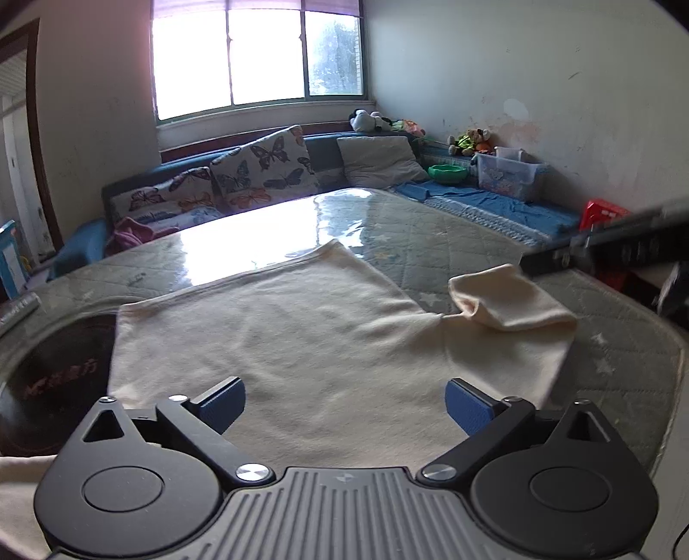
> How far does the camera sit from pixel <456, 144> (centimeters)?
211.4
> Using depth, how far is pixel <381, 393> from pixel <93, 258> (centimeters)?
134.5
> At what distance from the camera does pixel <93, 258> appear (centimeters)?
100.2
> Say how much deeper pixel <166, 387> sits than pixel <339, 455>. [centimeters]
4.4
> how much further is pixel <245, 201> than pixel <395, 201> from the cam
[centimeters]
111.4
